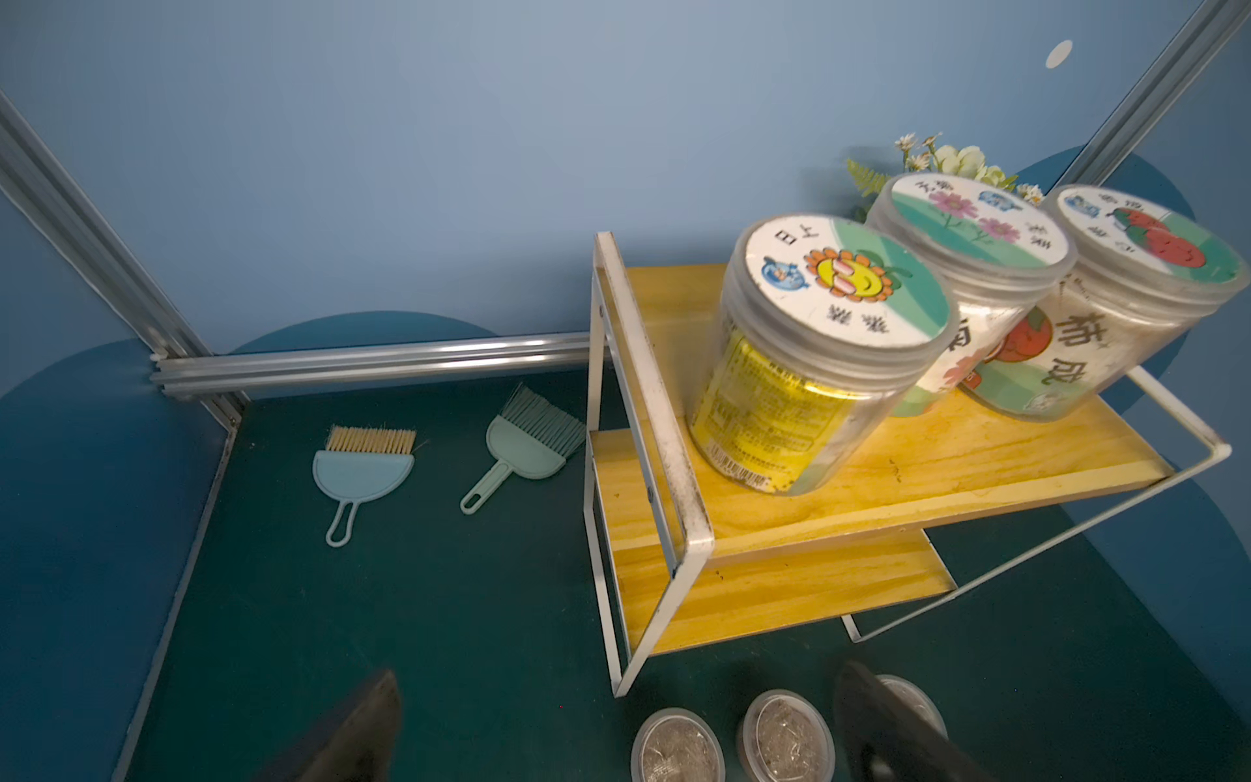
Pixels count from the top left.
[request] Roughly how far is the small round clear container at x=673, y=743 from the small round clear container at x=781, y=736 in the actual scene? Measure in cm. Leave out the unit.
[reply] 9.8
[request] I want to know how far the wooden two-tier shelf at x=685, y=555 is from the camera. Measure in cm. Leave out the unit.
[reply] 17.0
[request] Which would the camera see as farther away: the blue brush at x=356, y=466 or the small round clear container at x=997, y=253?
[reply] blue brush
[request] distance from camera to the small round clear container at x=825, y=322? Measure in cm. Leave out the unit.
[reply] 14.4
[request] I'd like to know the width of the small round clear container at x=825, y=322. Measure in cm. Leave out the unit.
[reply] 7.6
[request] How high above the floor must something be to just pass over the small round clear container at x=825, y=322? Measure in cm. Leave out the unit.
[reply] 41.6
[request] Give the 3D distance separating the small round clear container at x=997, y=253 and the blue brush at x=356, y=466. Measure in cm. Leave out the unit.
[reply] 62.1
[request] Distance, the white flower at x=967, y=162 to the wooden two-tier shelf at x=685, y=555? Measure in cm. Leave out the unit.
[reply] 51.0
